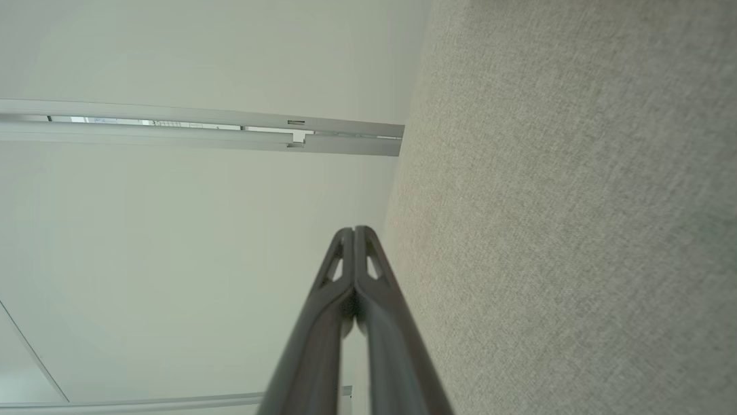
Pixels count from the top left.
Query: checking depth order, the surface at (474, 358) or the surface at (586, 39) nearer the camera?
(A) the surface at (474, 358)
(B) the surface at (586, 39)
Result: (B)
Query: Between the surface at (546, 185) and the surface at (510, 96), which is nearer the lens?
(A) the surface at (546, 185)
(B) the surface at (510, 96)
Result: (A)
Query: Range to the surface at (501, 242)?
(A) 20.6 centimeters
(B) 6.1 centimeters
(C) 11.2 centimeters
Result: (A)
